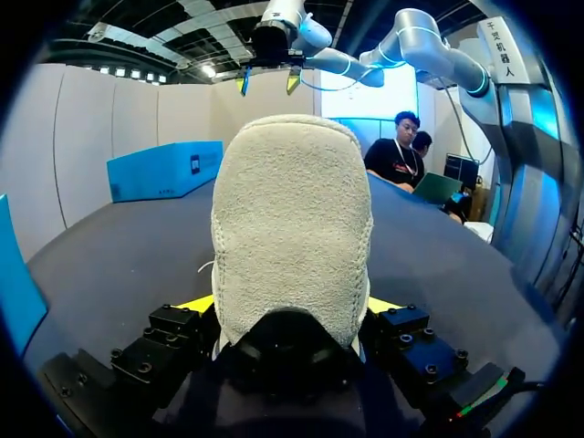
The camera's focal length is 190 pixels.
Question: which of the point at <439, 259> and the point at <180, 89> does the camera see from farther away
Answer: The point at <180, 89>.

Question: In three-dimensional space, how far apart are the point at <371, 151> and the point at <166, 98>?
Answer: Approx. 2.54 m.

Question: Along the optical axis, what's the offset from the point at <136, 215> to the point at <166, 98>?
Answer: Approx. 1.42 m.

